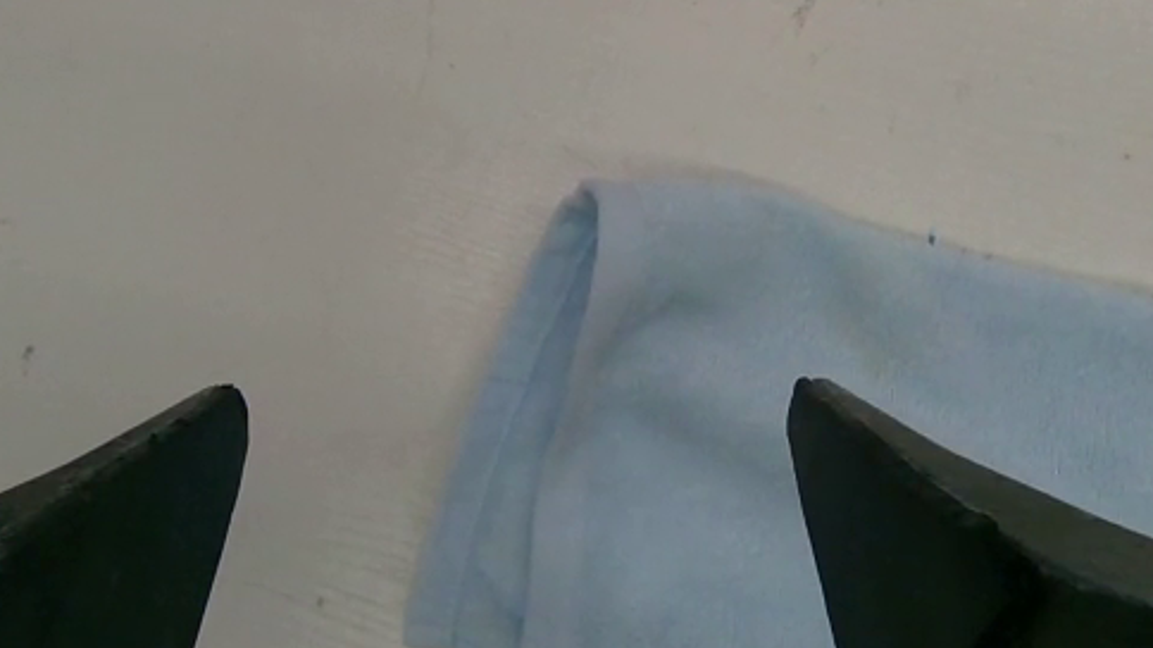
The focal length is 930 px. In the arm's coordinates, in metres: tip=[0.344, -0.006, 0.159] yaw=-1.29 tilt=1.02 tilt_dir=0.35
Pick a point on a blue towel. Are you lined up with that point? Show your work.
Blue towel: at (615, 568)
Spot straight below the gripper: (586, 401)
Gap right in the picture ~ 0.010 m
Gap up in the picture ~ -0.050 m
Picture right, in the arm's axes = (cos(yaw), sin(yaw)) = (cos(-1.29), sin(-1.29)) = (0.277, -0.961)
Picture up, in the arm's axes = (-sin(yaw), cos(yaw)) = (0.961, 0.277)
Move = gap right * picture right + gap up * picture up = 0.010 * (0.277, -0.961) + (-0.050) * (0.961, 0.277) = (-0.045, -0.023) m
New position = tip + move = (0.344, -0.006) + (-0.045, -0.023) = (0.299, -0.029) m
Length of the move = sqrt((-0.045)**2 + (-0.023)**2) = 0.051 m
Lined up (within 0.02 m)? 0.051 >= 0.02, so no
